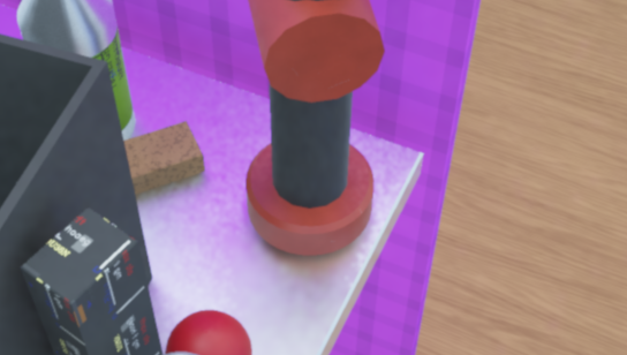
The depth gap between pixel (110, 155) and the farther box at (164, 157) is 17.6 centimeters.
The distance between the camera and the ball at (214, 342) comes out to 65.1 centimeters.
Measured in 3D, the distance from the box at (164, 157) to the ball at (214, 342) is 18.8 centimeters.
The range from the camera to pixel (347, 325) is 116.7 centimeters.
